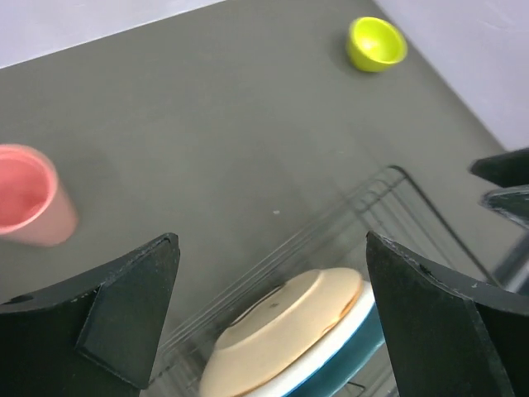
Prompt: If this photo were printed on thin paper and viewed from the printed side, on which side would the lighter orange-pink cup be: right or left?
Response: left

Prompt: If someone blew on the lighter orange-pink cup from the side facing away from the middle of the photo, which way would it drift in the image, left or right?
Response: right

